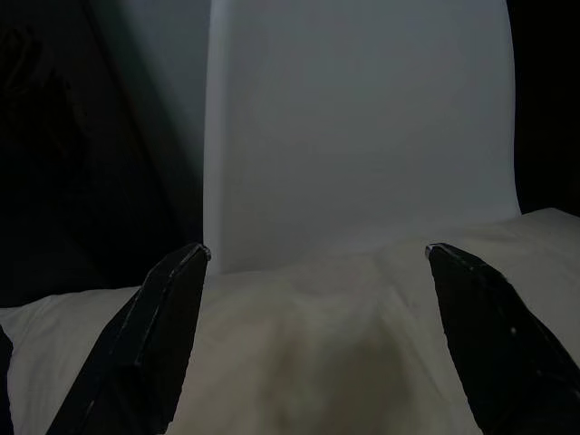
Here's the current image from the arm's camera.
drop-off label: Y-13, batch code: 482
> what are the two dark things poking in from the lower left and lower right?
the gripper's fingers
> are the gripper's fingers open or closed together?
they're open, with a wide gap between them.
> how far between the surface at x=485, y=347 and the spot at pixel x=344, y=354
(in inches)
~9.3 in
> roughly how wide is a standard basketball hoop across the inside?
it's about 18 inches, or around 46 cm, across.
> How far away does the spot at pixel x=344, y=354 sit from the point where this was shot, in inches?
~11.9 in
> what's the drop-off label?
Y-13
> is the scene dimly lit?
yes, the whole scene is pretty dark.
